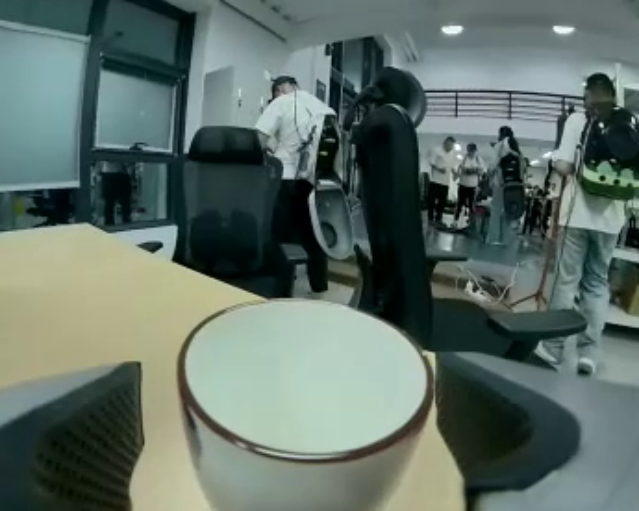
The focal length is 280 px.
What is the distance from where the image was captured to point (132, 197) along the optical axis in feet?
6.921

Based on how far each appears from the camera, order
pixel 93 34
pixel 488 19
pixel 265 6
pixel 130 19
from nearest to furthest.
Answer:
pixel 93 34
pixel 130 19
pixel 488 19
pixel 265 6

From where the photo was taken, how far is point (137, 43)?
67.22 inches

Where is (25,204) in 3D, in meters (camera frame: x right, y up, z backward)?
(-2.091, 0.322, -1.339)

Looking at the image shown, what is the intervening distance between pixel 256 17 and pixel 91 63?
174.9cm

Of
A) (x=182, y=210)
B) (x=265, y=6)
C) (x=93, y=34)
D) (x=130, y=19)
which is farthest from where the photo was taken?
(x=265, y=6)

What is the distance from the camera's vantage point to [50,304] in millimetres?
218

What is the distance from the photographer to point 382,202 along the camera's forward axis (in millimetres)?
574

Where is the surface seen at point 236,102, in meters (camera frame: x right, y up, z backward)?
(-0.660, 1.246, -2.003)

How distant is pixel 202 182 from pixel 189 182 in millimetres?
58

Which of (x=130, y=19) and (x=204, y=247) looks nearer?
(x=204, y=247)

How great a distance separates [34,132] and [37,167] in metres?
0.260

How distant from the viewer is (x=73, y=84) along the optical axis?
1381 mm

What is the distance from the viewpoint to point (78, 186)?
162.9cm

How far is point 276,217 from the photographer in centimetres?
128.5

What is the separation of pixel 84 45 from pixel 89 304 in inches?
98.69

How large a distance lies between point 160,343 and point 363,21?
3.424 meters

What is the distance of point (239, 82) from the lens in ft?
6.486

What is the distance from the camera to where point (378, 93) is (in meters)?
0.620

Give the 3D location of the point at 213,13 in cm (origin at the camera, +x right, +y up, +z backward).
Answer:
(-92.6, 224.4, -192.3)

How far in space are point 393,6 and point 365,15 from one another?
1.039 ft

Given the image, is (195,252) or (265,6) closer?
(195,252)
